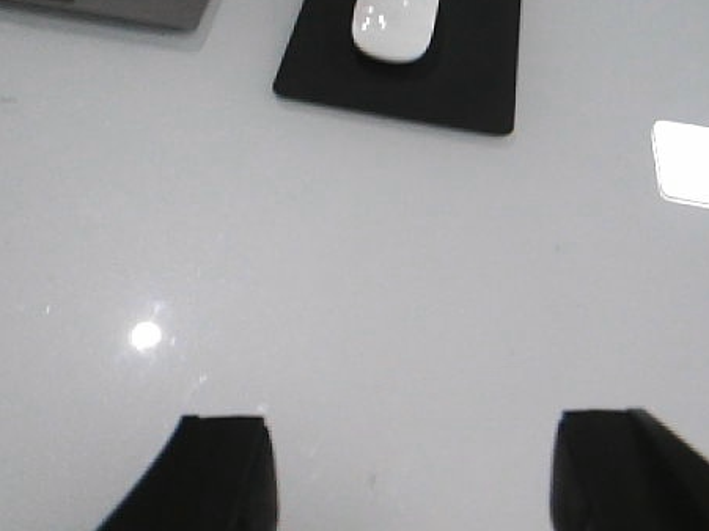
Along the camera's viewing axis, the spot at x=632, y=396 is 39.6 centimeters out.
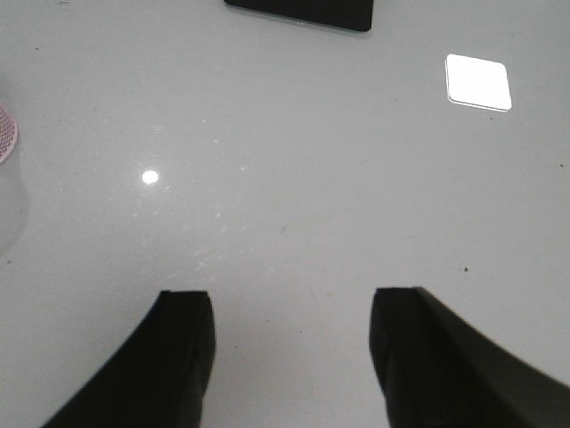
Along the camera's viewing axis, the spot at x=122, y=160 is 36.5 centimeters out.
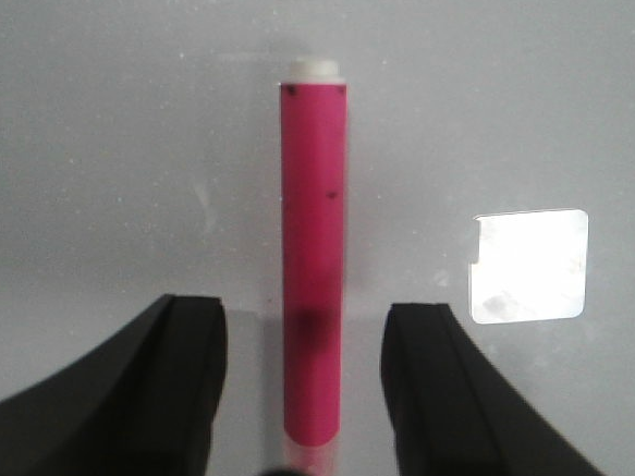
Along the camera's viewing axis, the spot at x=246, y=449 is 15.7 centimeters out.
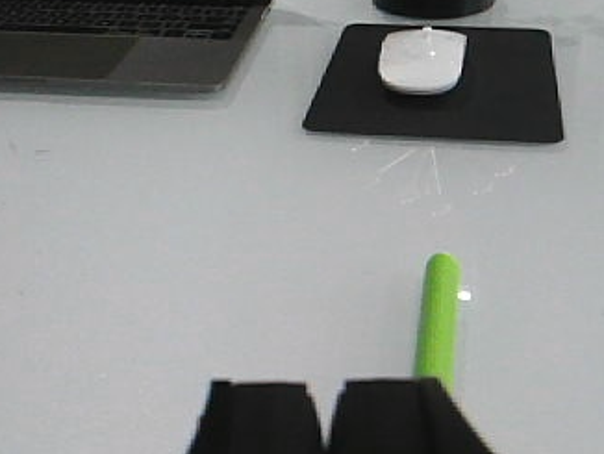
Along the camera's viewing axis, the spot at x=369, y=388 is 11.3 centimeters out.
